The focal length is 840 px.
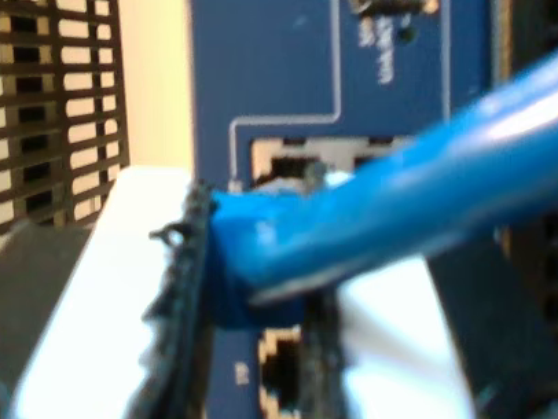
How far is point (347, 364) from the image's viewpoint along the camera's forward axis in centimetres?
7.3

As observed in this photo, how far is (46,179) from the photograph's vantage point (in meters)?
0.42

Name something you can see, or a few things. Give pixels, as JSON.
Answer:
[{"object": "cable", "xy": [477, 165]}]

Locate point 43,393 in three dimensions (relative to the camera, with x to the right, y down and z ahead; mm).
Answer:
(-19, 15, 68)

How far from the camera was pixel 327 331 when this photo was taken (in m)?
0.08

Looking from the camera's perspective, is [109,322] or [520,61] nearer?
[109,322]

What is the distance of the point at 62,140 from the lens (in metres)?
0.44

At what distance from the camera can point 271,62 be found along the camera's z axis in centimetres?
12.6

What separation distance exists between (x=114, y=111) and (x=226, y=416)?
0.41m

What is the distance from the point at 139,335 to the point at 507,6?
6.9 centimetres

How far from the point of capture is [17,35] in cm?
39.4

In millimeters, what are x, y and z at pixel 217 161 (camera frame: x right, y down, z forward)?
(-9, -7, 129)

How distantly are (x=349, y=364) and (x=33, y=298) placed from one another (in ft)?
0.10

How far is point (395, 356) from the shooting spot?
0.241 feet

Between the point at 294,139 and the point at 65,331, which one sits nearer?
the point at 65,331

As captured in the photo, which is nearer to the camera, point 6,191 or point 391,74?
point 391,74

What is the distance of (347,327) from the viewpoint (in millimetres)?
78
